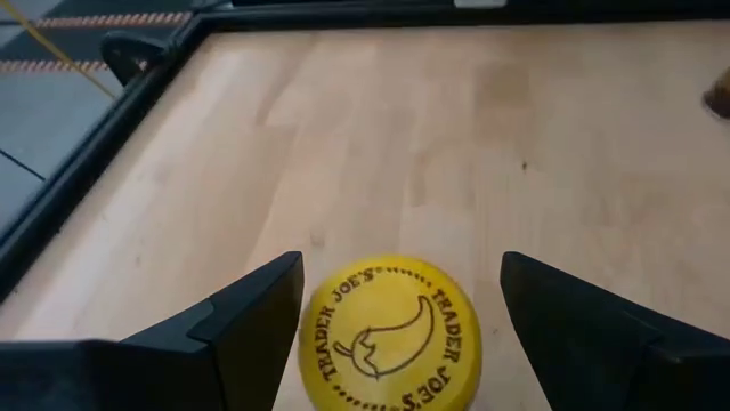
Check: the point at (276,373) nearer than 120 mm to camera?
Yep.

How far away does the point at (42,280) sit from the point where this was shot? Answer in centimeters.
Somewhere near 24.8 cm.

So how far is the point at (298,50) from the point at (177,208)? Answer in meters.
~0.208 m

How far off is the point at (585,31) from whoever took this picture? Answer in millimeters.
Roughly 344 mm.

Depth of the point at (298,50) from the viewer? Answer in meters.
Depth: 0.382 m.

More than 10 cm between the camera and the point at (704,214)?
Yep.

